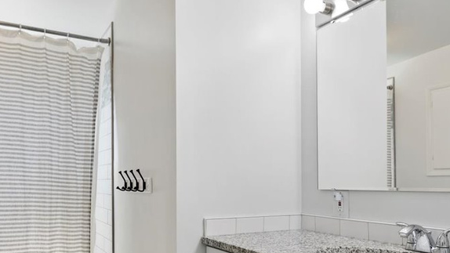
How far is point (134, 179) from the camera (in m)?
2.102
